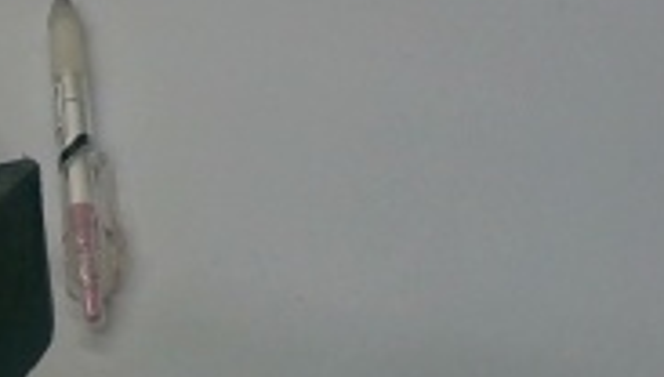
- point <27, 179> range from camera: 8.3 centimetres
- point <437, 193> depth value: 22.2 centimetres
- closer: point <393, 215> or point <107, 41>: point <393, 215>
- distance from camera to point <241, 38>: 27.4 centimetres
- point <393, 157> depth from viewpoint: 23.2 centimetres
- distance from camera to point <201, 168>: 23.5 centimetres
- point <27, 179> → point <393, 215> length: 14.4 centimetres
